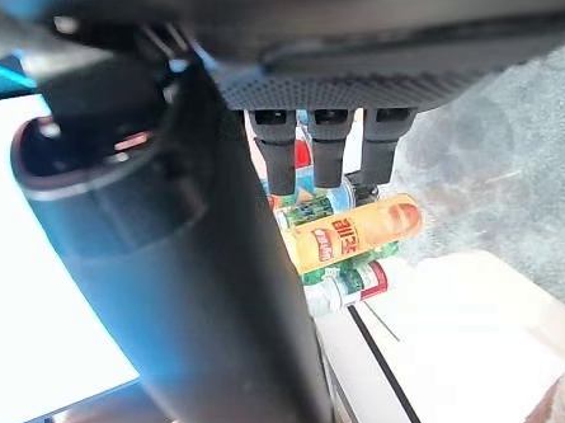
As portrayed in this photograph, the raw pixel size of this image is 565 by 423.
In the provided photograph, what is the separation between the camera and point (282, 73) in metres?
0.07

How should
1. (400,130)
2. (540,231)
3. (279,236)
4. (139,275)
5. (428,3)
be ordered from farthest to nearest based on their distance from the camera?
1. (540,231)
2. (400,130)
3. (279,236)
4. (139,275)
5. (428,3)

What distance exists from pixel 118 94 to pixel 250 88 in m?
0.03

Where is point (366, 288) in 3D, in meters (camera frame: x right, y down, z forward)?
(0.132, 0.120, 0.595)

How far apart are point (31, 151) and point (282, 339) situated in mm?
68

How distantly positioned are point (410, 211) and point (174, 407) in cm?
52.1

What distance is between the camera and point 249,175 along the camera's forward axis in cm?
8.6

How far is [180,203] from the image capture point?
0.07m

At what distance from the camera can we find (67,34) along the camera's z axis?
0.06m

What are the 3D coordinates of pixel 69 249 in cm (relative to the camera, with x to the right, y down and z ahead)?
(-3.8, 0.7, 7.0)

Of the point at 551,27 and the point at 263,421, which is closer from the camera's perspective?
the point at 551,27

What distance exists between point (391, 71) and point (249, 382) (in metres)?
0.08

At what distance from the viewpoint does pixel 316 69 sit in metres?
0.07

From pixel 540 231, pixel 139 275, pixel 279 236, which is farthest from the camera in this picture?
pixel 540 231

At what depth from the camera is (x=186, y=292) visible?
79mm

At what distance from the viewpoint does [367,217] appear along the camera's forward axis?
21.63 inches

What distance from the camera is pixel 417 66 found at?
6.3 cm

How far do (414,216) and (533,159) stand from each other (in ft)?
0.74

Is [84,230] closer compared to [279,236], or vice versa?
[84,230]

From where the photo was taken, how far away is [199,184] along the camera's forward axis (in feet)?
0.25

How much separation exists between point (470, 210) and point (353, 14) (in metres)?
0.46

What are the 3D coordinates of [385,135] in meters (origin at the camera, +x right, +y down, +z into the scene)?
(0.038, -0.028, 0.139)

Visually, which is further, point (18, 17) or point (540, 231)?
point (540, 231)
